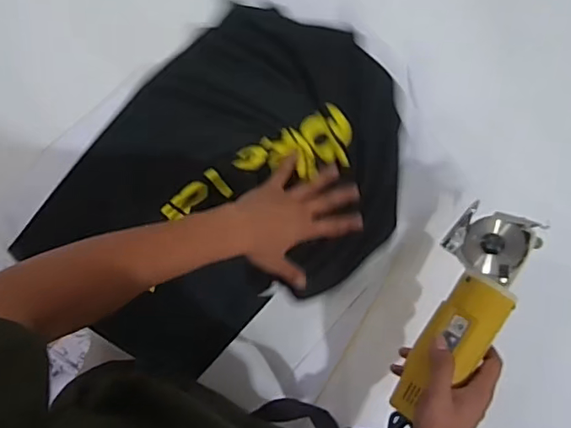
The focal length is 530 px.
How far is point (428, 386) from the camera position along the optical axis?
553 millimetres

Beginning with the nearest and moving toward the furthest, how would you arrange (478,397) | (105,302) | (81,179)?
1. (105,302)
2. (478,397)
3. (81,179)

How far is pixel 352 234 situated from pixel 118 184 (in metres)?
0.29

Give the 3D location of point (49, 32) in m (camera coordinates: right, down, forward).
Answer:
(-0.305, -0.235, 0.667)

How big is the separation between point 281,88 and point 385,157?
15.7 cm

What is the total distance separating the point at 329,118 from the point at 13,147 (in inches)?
16.64

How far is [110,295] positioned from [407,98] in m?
0.43

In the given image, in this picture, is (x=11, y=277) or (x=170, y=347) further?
(x=170, y=347)

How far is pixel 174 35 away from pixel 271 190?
10.35 inches

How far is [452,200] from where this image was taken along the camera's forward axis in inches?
27.50

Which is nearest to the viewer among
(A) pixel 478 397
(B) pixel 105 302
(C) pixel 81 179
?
(B) pixel 105 302

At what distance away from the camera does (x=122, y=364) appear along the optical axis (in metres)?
0.64

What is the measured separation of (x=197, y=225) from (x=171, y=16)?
0.33 metres

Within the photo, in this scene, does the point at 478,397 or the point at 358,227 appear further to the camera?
the point at 358,227

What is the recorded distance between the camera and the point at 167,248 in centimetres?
49.1

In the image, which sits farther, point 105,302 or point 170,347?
point 170,347

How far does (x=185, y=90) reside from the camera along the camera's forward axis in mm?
628

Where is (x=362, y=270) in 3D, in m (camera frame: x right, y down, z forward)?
(0.095, 0.070, 0.663)

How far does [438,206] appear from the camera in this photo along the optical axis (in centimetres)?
69.5

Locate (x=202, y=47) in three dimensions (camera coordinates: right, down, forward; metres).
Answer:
(-0.099, -0.198, 0.623)

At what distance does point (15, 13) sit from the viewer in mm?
642

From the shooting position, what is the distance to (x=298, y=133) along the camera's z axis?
0.66 meters

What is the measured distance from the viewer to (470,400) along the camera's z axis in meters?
0.55
